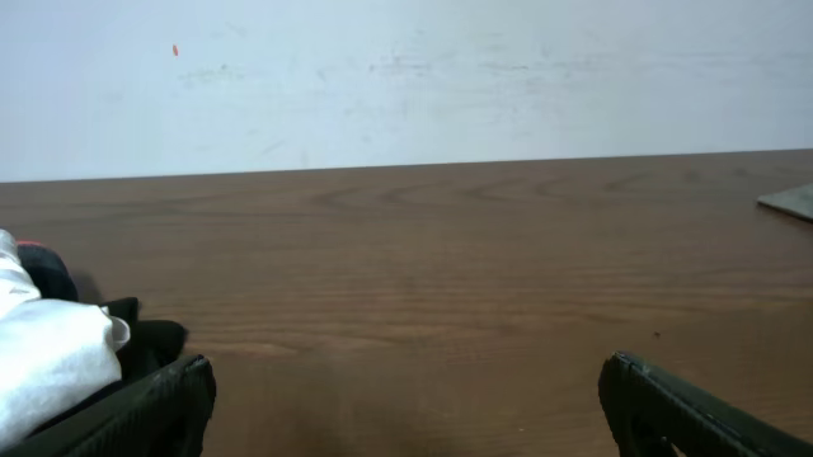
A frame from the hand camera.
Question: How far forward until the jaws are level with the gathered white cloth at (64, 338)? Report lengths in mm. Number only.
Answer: 92

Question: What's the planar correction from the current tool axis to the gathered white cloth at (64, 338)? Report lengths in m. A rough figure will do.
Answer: 0.18 left, 0.07 down

